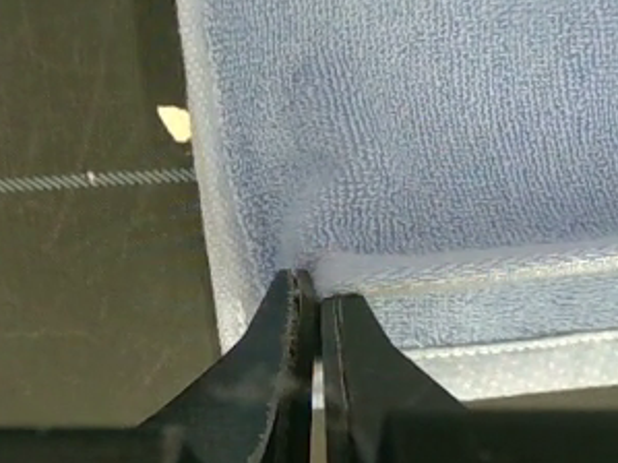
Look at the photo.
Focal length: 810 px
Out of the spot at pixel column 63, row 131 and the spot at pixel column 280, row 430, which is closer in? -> That's the spot at pixel column 280, row 430.
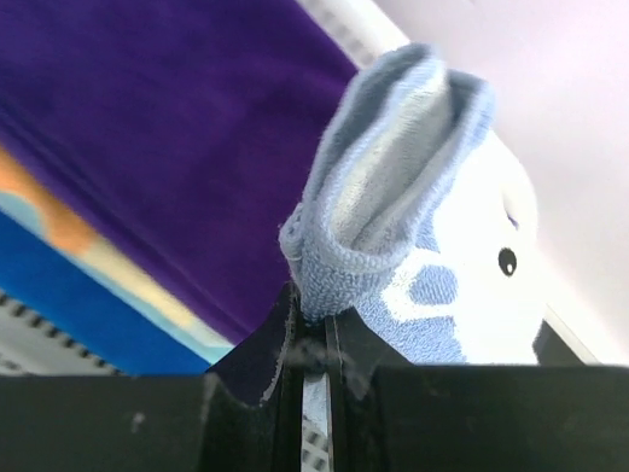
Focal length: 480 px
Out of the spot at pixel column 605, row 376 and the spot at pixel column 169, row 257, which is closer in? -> That's the spot at pixel column 605, row 376.
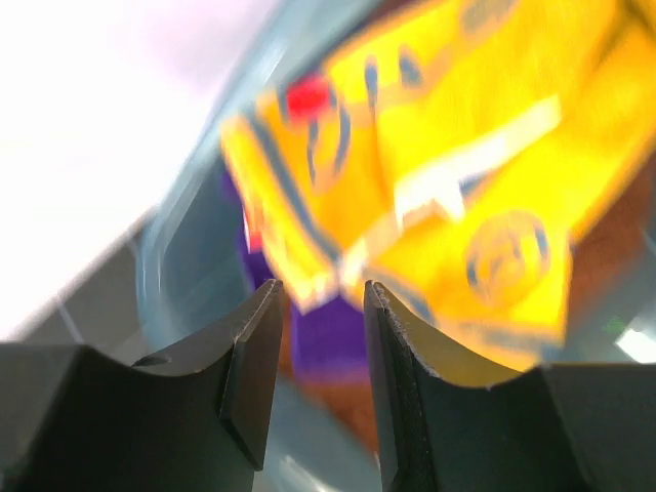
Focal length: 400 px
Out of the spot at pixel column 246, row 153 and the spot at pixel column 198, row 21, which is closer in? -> That's the spot at pixel column 246, row 153.
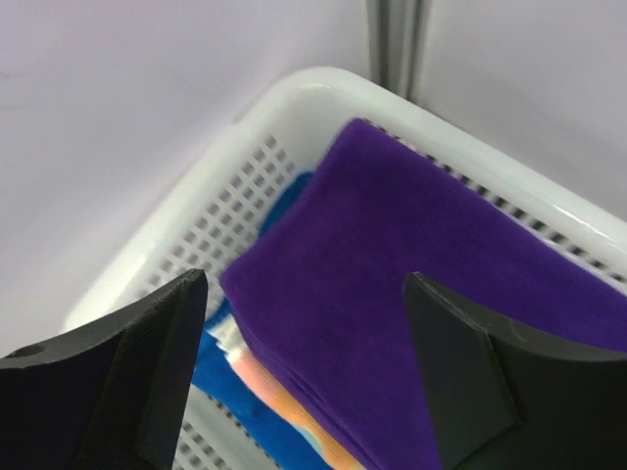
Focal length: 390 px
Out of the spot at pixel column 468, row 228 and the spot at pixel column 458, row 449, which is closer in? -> That's the spot at pixel column 458, row 449.
